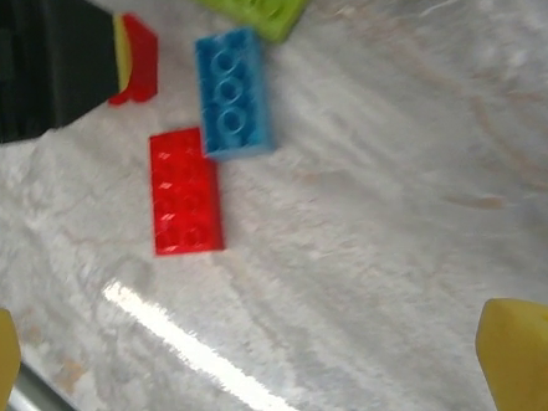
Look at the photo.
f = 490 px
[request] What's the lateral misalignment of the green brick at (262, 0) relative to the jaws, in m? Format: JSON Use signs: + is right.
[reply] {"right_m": 0.011}
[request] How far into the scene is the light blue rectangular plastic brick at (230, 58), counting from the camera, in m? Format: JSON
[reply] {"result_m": 0.252}
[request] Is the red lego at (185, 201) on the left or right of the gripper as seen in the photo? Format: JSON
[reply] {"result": "left"}
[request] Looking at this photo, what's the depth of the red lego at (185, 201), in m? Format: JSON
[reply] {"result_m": 0.242}
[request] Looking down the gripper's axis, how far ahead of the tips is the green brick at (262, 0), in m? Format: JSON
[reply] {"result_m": 0.201}
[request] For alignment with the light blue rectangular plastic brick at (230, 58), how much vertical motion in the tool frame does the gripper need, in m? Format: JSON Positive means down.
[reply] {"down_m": -0.004}
